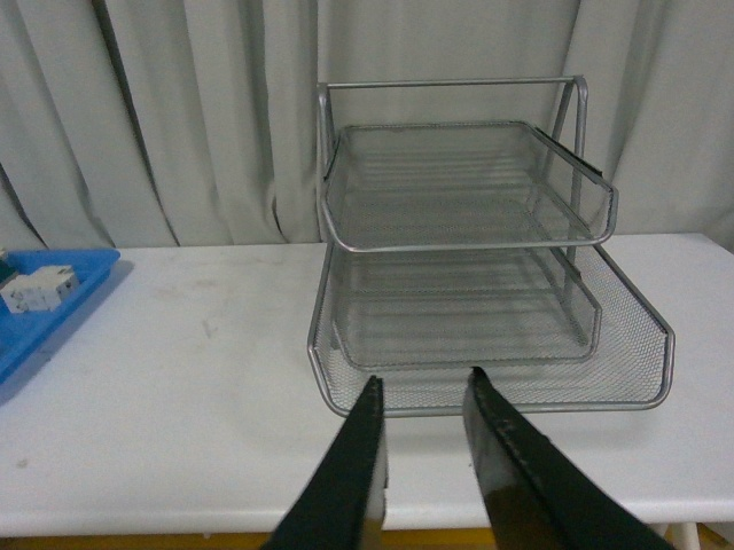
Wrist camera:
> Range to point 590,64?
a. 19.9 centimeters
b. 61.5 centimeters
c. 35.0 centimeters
b. 61.5 centimeters
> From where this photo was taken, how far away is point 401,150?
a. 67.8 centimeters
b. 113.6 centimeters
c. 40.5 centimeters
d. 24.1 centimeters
a. 67.8 centimeters
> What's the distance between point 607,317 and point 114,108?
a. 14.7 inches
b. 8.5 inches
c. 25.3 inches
c. 25.3 inches
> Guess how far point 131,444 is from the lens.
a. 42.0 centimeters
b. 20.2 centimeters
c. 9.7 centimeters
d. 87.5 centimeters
a. 42.0 centimeters
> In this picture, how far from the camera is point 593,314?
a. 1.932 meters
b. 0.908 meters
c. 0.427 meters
c. 0.427 meters
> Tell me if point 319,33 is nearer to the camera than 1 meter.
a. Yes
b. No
a. Yes
